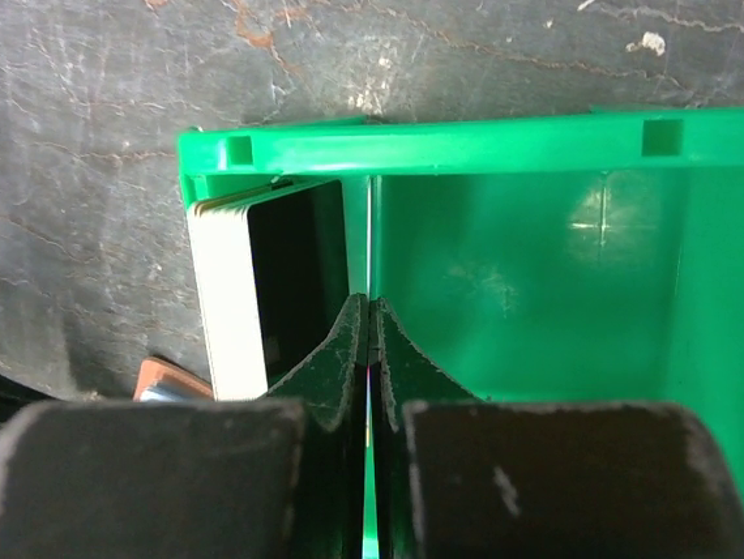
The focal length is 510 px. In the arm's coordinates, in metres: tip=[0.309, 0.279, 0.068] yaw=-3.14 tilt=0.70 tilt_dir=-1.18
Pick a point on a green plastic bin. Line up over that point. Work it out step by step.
Green plastic bin: pixel (599, 255)
Where the gripper would land: (408, 261)
Error right in the picture ≈ 0.067 m
Error up in the picture ≈ 0.008 m
Picture right, in the arm's axes = (cos(yaw), sin(yaw)) = (cos(-3.14), sin(-3.14)) = (-1.000, -0.002)
Picture up, in the arm's axes = (-sin(yaw), cos(yaw)) = (0.002, -1.000)
Move = error right × picture right + error up × picture up = 0.067 × (-1.000, -0.002) + 0.008 × (0.002, -1.000) = (-0.067, -0.008) m
Target = tip + move = (0.309, 0.279) + (-0.067, -0.008) = (0.242, 0.271) m
Length of the move = √((-0.067)² + (-0.008)²) = 0.067 m
Lined up to begin with (within 0.02 m)? 0.067 ≥ 0.02, so no
